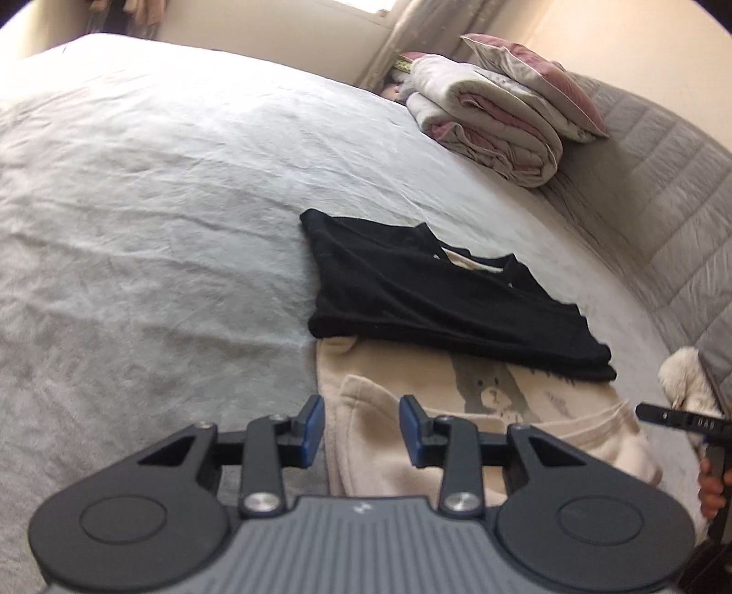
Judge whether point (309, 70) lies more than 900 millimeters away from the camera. Yep.
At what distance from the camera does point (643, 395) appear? The camera is 410 millimeters from point (643, 395).
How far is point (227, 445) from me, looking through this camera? Close to 89 millimeters.
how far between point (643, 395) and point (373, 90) I'd say 2250 millimeters.
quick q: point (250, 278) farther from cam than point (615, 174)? Nope.
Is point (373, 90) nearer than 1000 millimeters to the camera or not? Nope.
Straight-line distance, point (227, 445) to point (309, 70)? That's roughly 2508 millimeters.
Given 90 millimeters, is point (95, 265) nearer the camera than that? Nope.
